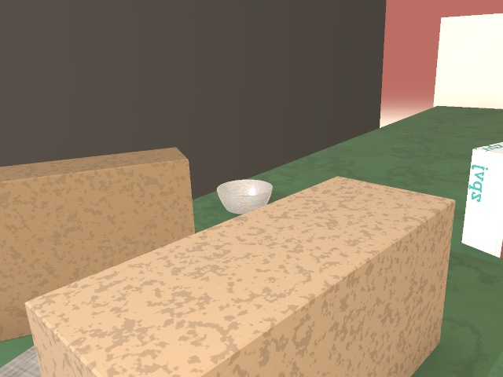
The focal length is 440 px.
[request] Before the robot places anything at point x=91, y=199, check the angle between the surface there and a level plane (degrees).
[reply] 90
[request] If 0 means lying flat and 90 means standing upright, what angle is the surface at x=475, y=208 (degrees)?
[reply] 90
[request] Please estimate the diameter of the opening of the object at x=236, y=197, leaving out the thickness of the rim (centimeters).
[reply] 7
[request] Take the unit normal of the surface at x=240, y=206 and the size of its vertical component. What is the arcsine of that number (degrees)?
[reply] 24
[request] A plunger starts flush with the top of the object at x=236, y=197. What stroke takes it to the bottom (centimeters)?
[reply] 2
